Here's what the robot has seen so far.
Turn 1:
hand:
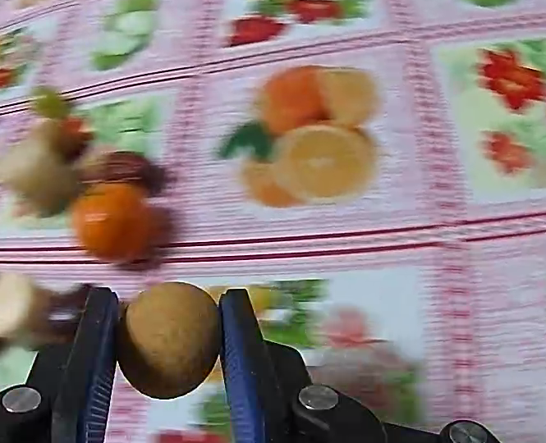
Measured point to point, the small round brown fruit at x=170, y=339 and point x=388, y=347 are 0.09 meters apart.
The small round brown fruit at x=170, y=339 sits 0.11 meters from the camera.
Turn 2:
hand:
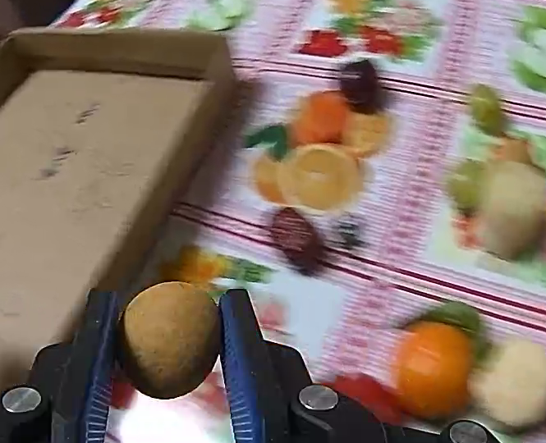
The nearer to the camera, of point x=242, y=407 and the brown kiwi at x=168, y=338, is point x=242, y=407.
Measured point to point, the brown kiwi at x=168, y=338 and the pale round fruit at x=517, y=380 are 0.13 meters apart.
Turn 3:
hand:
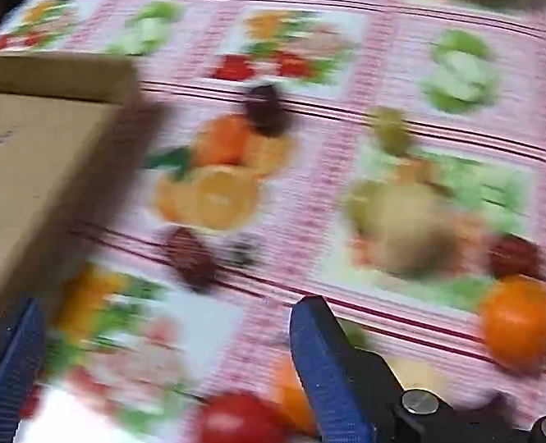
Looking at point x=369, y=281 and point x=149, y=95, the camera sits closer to point x=369, y=281.
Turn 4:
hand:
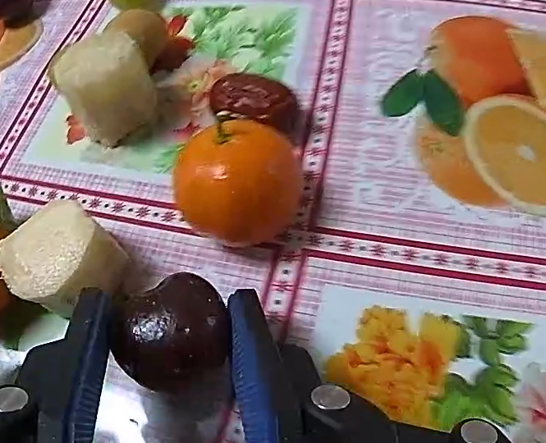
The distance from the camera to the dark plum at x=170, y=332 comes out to 0.11 meters.
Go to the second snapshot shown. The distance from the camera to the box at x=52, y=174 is 0.29 meters.
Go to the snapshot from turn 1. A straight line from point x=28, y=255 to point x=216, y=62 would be 0.15 meters long.
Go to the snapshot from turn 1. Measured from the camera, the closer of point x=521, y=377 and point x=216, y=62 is point x=521, y=377.
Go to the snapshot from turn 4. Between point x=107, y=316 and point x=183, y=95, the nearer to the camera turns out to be point x=107, y=316.
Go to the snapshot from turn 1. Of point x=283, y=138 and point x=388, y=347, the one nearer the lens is point x=388, y=347.
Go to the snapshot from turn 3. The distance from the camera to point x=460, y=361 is 0.20 meters.
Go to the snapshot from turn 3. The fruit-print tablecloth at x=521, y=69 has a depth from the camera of 0.30 meters.
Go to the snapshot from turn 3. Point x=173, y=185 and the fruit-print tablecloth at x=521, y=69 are 0.24 meters apart.
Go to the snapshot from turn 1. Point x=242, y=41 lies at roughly 0.29 meters from the camera.
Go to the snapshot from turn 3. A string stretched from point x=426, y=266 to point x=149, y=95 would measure 0.21 meters.
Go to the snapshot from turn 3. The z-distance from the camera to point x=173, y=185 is 0.27 meters.
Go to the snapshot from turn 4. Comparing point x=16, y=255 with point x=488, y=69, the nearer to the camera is point x=16, y=255.
